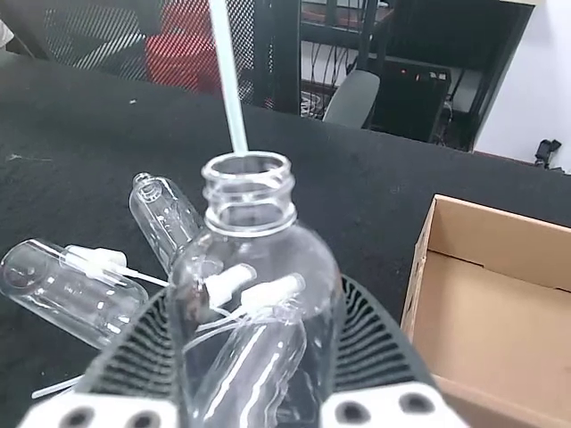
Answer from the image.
From the camera's point of view, how much farther is the spot at pixel 72,54 than the spot at pixel 456,238, in centimetres? Format: JSON
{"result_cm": 42.0}

More than 20 cm between the camera and the spot at pixel 176,168? Format: JSON
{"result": true}

The spot at pixel 158,133 closer than 20 cm to the lens? Format: JSON
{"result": false}

Quick one: depth of the spot at pixel 492,74, in centimetres? Format: JSON
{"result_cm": 149.7}

How much more remote from the camera is the spot at pixel 542,54 than the spot at pixel 129,297, in centimetres? Format: JSON
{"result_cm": 114.3}

